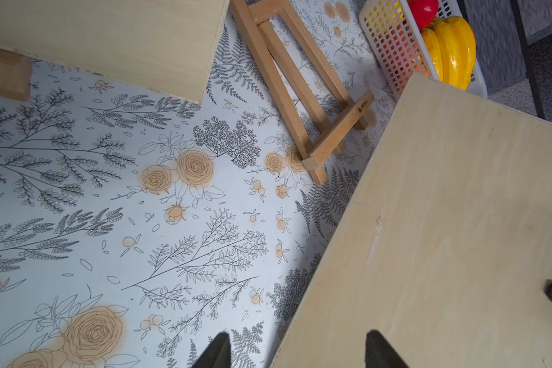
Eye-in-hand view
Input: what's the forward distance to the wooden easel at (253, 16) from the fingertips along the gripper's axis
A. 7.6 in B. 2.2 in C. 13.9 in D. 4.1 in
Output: C.
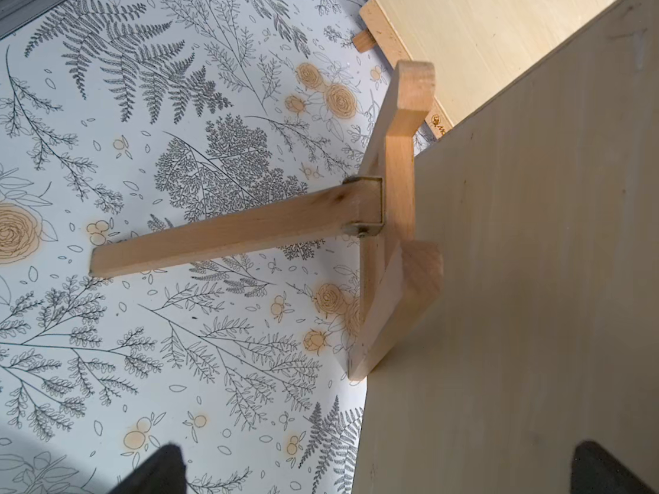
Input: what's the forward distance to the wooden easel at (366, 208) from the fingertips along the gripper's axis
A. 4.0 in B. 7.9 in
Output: A.
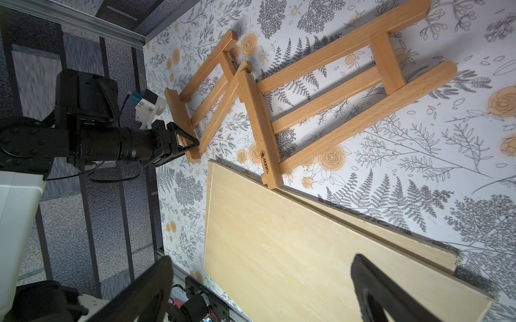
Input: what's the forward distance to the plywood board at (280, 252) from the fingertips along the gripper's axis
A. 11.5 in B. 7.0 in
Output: B.
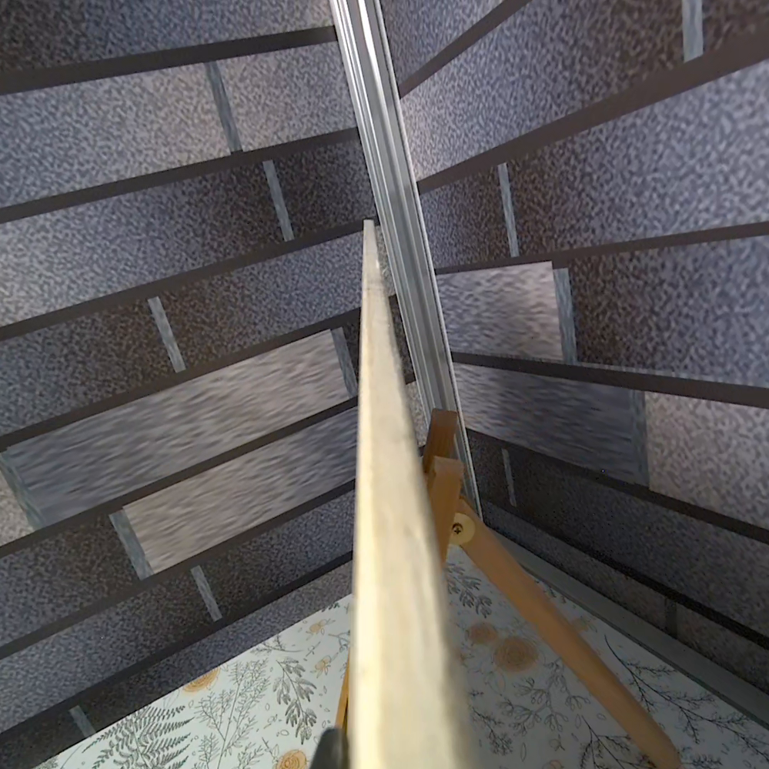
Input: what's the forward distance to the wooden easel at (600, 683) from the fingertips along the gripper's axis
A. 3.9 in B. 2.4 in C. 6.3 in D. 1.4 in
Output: C.
